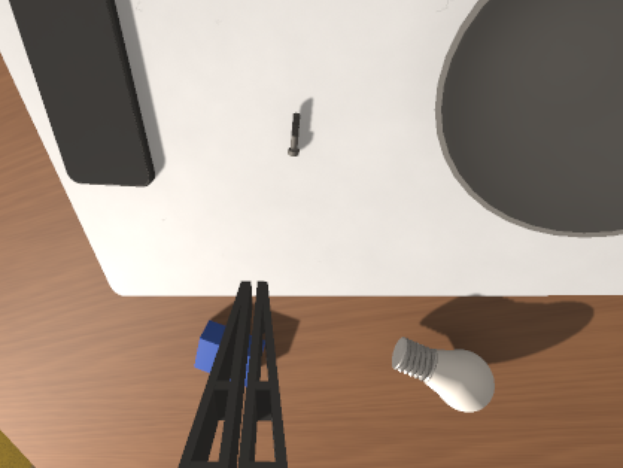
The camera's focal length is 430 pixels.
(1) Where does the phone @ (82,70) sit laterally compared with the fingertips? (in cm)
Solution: 13.5 to the left
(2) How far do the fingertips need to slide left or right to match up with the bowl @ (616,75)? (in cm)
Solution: 18.4 to the right
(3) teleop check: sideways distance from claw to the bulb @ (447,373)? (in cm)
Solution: 12.4 to the right
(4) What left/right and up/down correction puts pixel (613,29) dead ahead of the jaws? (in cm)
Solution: 17.5 to the right and 3.6 up
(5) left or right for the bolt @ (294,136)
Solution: right
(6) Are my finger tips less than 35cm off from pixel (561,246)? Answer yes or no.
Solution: Yes.
